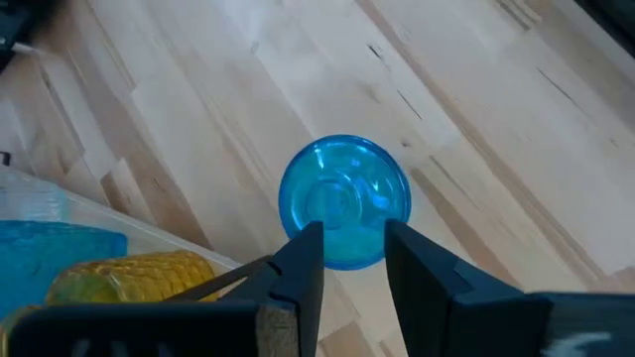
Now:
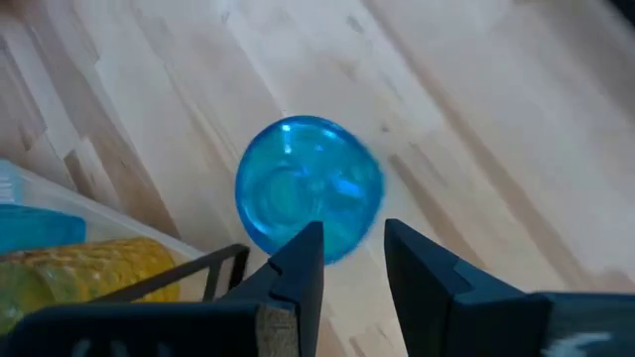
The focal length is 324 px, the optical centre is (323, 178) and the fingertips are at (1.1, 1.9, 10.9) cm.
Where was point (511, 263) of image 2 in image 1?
[530, 266]
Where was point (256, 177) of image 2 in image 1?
[302, 188]
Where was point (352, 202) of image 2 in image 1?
[388, 210]
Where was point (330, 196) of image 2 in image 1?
[367, 206]
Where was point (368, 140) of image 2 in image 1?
[390, 155]
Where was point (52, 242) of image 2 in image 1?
[101, 255]
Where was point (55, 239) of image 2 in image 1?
[102, 252]
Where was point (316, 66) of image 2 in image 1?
[338, 90]
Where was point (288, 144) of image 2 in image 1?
[325, 160]
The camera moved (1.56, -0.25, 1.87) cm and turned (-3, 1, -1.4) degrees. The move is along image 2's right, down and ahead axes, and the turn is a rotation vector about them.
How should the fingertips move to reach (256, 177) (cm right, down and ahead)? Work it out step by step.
Same point in image 1: (302, 188)
Lens distortion: small
With the camera's turn undone = (302, 188) rotated by (3, -1, 1.4) degrees = (296, 170)
Parallax in x = 296 - 256 = 40 px
Pixels from centre = 296 - 323 = -27 px
Depth = (focal length * move right - pixels from centre * move ahead) / parallax = (324 * 1.56 - (-27) * 1.87) / 40 = (505.44 - (-50.49)) / 40 = 555.93 / 40 = 13.9 cm
Right of the camera = (x - centre x) * depth / focal length = (256 - 323) * 13.9 / 324 = -2.9 cm
Down from the camera = (y - centre y) * depth / focal length = (177 - 178) * 13.9 / 324 = 0.0 cm
Offset = (right, down, depth) - fingertips = (-2.9, 0.0, 13.9) - (1.1, 1.9, 10.9) = (-4.0, -1.9, 3.0) cm
Between the fingers? no
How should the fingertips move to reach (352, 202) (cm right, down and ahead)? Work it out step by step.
Same point in image 1: (388, 210)
Lens distortion: small
With the camera's turn undone = (388, 210) rotated by (3, -1, 1.4) degrees = (381, 194)
Parallax in x = 381 - 352 = 29 px
Pixels from centre = 381 - 323 = 58 px
Depth = (focal length * move right - pixels from centre * move ahead) / parallax = (324 * 1.56 - 58 * 1.87) / 29 = (505.44 - 108.46) / 29 = 396.98 / 29 = 13.7 cm
Right of the camera = (x - centre x) * depth / focal length = (352 - 323) * 13.7 / 324 = 1.2 cm
Down from the camera = (y - centre y) * depth / focal length = (202 - 178) * 13.7 / 324 = 1.0 cm
Offset = (right, down, depth) - fingertips = (1.2, 1.0, 13.7) - (1.1, 1.9, 10.9) = (0.1, -0.9, 2.8) cm
Between the fingers? no
